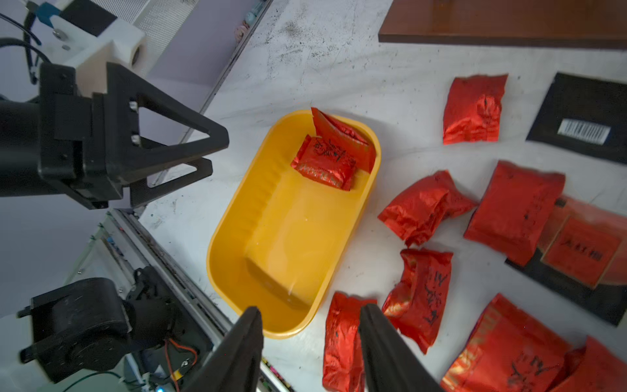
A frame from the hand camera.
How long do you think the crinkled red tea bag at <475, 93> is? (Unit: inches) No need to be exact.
3

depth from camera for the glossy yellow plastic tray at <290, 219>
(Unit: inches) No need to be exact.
13

